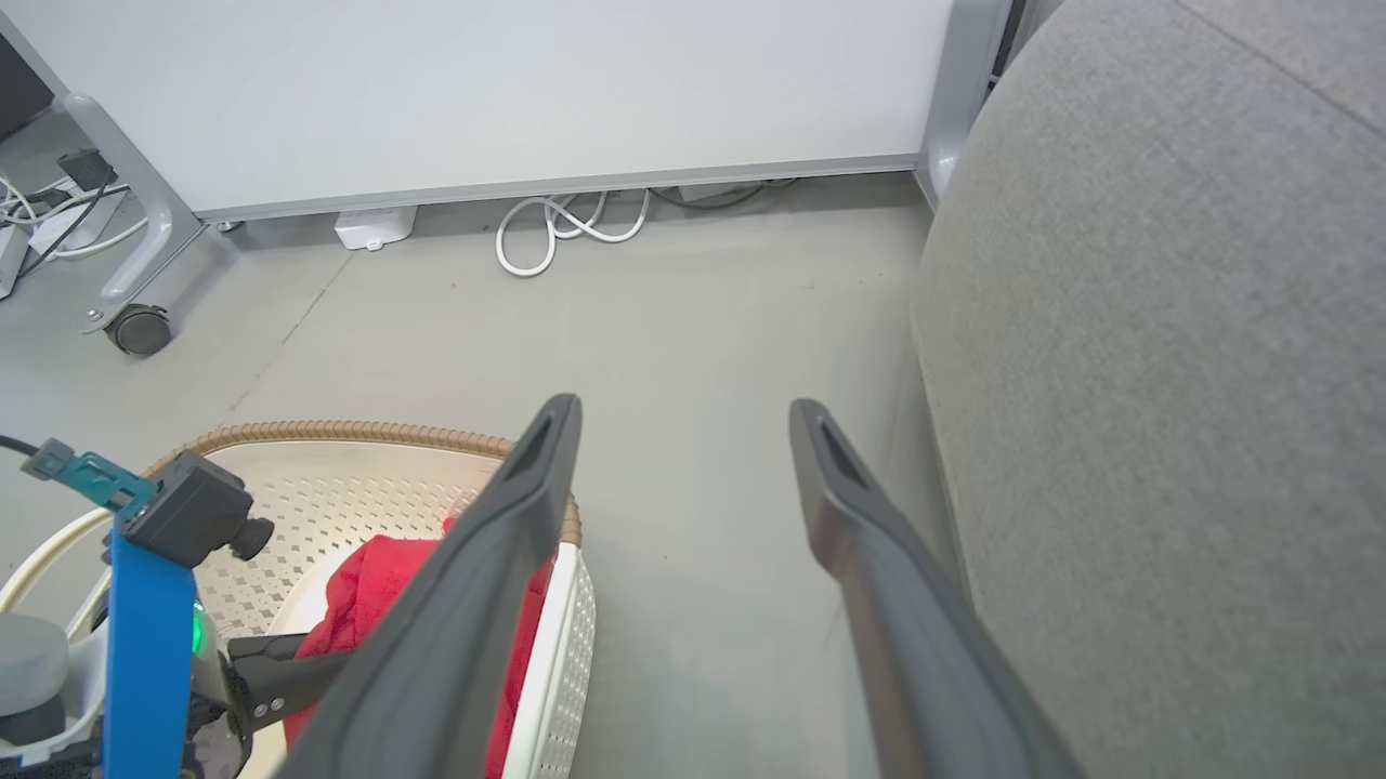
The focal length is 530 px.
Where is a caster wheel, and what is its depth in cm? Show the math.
Position in the image: (135, 331)
Opposite edges: (120, 349), (163, 309)
Apparent size = sqrt((163 - 120)^2 + (349 - 309)^2) = 59 px
Real size ≈ 6.5 cm
Depth = focal length * real size / apparent size = 530 * 6.5 / 59 = 58.4 cm
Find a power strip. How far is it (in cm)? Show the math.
Position in the image: (375, 228)
Opposite edges: (336, 232), (412, 226)
Apparent size = sqrt((412 - 336)^2 + (232 - 226)^2) = 76 px
Real size ≈ 9.8 cm
Depth = focal length * real size / apparent size = 530 * 9.8 / 76 = 68.3 cm
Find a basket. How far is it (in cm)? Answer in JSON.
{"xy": [357, 432], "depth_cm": 31.6}
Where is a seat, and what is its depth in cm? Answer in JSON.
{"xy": [1169, 379], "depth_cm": 14.1}
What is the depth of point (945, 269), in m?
0.308
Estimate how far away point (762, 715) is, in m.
0.344
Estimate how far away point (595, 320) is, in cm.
58.4
